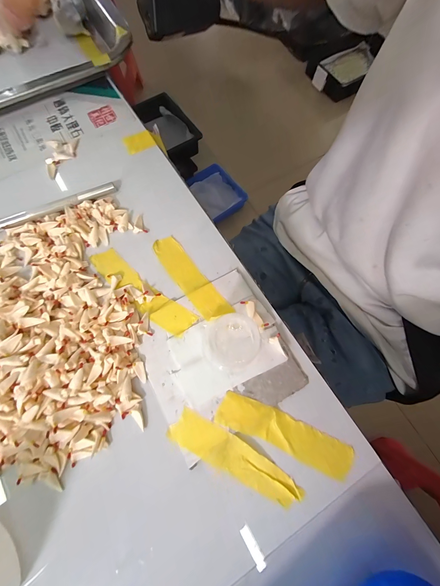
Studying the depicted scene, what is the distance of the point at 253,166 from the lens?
5.305ft

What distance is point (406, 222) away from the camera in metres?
0.20

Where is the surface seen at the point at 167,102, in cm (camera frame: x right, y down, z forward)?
(-22.5, -81.1, 101.9)

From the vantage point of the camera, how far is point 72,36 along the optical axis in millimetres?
249

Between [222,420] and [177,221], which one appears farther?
[177,221]

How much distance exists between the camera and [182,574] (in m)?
0.13

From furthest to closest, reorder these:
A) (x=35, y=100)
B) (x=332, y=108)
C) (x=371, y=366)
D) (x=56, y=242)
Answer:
(x=332, y=108), (x=371, y=366), (x=35, y=100), (x=56, y=242)

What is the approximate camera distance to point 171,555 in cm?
13.8

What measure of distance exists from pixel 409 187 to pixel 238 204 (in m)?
0.89

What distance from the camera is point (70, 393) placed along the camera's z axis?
0.14 meters

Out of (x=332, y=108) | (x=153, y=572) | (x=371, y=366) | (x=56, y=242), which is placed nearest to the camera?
(x=153, y=572)

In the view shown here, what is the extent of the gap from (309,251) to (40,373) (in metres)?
0.29

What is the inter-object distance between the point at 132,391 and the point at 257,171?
1757mm

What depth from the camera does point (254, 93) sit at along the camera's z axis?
1337mm

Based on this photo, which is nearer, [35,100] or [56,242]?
[56,242]

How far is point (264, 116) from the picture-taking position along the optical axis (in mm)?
1439

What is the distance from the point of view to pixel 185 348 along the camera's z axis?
159mm

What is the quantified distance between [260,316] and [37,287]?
0.527 feet

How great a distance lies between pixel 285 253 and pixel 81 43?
12.58 inches

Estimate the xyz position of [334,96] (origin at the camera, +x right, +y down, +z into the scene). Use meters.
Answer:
(0.615, -1.056, 1.291)

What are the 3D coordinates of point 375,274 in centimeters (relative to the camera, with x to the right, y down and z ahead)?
(16.3, -1.9, 25.0)

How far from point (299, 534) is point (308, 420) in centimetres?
5.9

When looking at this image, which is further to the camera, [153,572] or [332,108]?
[332,108]
